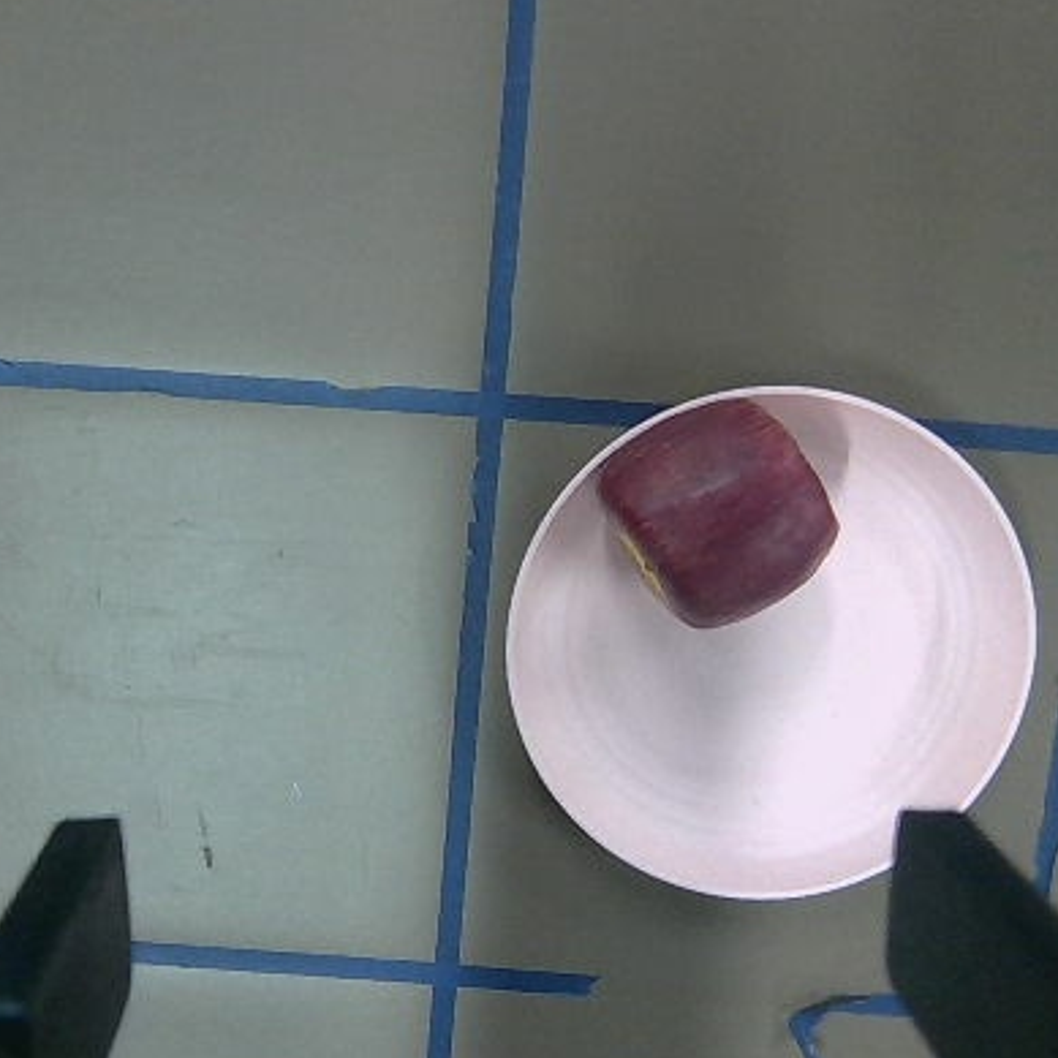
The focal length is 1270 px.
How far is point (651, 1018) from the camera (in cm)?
52.8
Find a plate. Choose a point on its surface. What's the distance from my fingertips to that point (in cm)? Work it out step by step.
Where the fingertips would meet: pixel (505, 848), depth ≈ 15.9 cm
Plate: pixel (746, 760), depth ≈ 50.4 cm
Ahead = object depth - fingertip depth = 50.4 - 15.9 = 34.5 cm
Right of the fingertips ≈ 12.0 cm
Down from the fingertips ≈ 4.9 cm
Straight-line distance = sqrt(ahead^2 + right^2 + down^2) = sqrt(34.5^2 + 12.0^2 + 4.9^2) = 36.9 cm
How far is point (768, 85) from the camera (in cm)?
46.6
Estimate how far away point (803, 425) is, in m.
0.471
